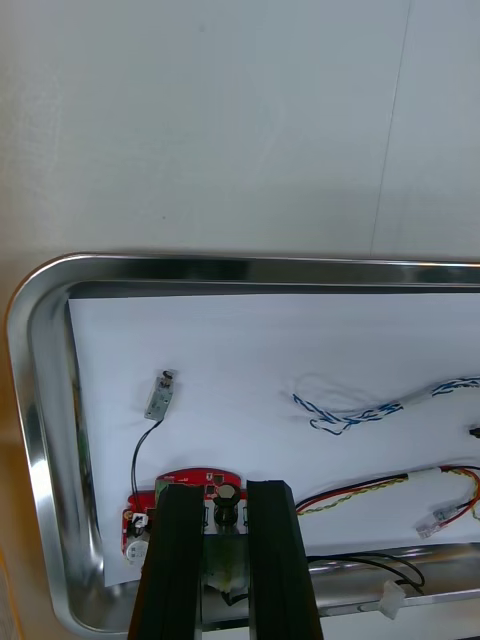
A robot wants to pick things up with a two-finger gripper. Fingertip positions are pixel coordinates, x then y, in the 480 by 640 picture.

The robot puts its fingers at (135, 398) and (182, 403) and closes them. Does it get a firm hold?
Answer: Yes

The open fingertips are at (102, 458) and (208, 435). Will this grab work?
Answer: No

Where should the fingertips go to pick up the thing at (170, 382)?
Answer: [[131, 383], [189, 398]]

